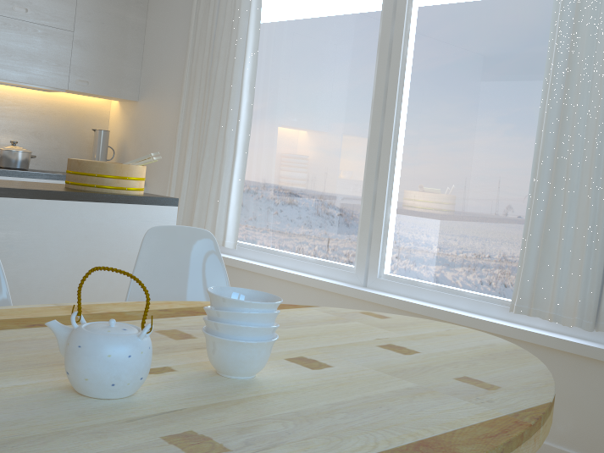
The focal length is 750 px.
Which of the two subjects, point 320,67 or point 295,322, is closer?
point 295,322

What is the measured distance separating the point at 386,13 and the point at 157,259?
2.20 meters

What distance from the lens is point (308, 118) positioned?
4.54m

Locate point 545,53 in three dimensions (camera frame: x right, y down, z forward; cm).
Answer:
(113, -80, 351)

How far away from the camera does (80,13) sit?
17.1ft

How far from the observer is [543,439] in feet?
4.95

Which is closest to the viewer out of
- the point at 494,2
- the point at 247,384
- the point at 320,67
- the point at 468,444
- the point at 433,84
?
the point at 468,444

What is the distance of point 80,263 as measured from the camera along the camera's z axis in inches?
128

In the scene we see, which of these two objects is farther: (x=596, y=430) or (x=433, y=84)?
(x=433, y=84)

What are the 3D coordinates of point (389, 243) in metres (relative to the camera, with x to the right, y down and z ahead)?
(0.47, 0.09, 4.11)

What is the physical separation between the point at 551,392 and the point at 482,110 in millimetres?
2313

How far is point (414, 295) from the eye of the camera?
3.95 meters

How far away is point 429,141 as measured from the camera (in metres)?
3.94

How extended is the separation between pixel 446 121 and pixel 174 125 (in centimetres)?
222

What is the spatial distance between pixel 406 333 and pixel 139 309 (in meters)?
0.73

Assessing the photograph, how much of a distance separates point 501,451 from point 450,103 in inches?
111

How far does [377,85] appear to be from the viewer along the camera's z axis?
414 centimetres

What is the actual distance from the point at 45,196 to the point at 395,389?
6.74 feet

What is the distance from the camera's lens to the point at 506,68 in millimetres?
3647

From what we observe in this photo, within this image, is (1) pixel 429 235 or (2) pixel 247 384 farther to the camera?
(1) pixel 429 235

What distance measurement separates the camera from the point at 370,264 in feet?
13.6

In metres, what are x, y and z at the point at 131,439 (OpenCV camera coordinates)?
(-0.24, 0.31, 1.08)

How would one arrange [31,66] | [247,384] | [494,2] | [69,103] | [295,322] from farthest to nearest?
[69,103]
[31,66]
[494,2]
[295,322]
[247,384]
